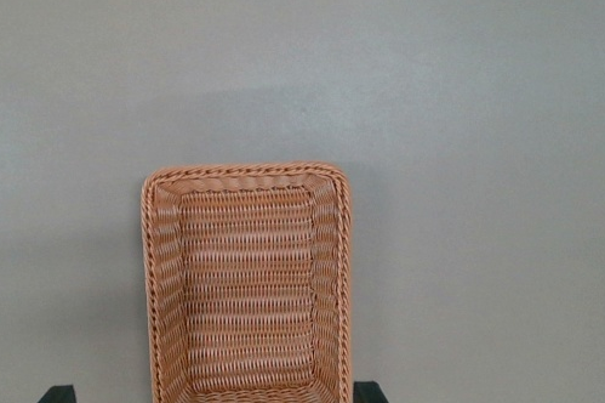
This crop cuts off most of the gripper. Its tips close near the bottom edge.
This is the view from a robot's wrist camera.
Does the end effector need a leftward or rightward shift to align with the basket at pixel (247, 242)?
Going by the photo, right.
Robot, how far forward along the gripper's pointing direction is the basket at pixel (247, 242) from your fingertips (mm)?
The basket at pixel (247, 242) is 444mm ahead.
